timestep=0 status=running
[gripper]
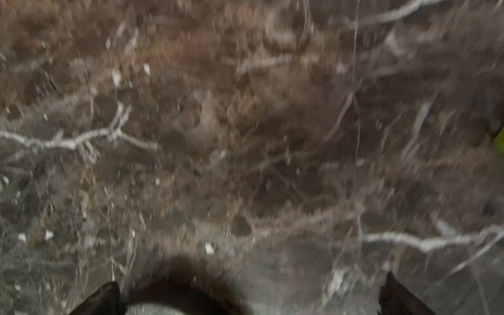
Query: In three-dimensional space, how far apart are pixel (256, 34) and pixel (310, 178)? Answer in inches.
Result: 5 inches
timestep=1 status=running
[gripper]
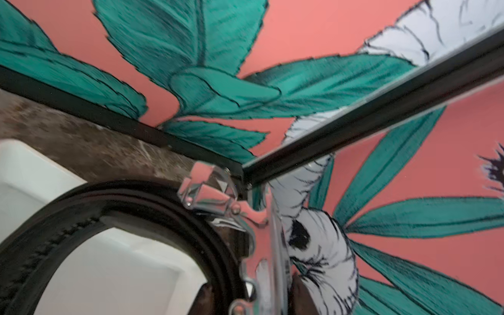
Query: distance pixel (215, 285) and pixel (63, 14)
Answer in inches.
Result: 10 inches
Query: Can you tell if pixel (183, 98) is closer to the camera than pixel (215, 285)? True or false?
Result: False
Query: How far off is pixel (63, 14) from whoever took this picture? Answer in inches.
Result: 9 inches
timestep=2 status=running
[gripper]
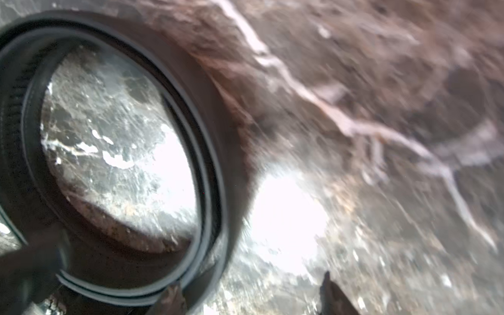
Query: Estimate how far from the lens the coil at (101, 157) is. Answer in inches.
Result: 6 inches
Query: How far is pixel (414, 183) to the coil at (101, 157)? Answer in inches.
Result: 7 inches
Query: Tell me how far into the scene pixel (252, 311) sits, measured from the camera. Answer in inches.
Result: 7 inches
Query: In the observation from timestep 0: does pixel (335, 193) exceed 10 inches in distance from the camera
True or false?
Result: False
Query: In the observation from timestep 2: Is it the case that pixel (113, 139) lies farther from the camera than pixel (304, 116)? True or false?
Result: True
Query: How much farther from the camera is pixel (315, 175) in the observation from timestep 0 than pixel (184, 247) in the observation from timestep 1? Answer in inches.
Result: 4 inches
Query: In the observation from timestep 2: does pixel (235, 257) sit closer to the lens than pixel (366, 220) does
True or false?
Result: False
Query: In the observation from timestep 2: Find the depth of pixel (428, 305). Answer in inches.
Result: 6 inches
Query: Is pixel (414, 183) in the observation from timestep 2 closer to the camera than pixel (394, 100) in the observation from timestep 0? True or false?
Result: True
